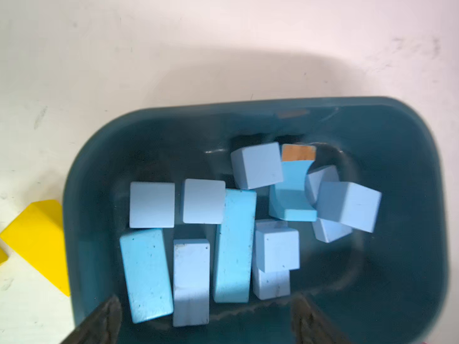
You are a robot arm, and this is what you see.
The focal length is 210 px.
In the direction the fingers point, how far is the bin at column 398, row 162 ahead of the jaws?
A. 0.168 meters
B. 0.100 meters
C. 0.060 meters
B
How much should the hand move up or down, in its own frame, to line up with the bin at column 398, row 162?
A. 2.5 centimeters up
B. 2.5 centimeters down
A
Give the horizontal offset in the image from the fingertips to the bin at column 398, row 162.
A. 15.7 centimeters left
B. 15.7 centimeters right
B
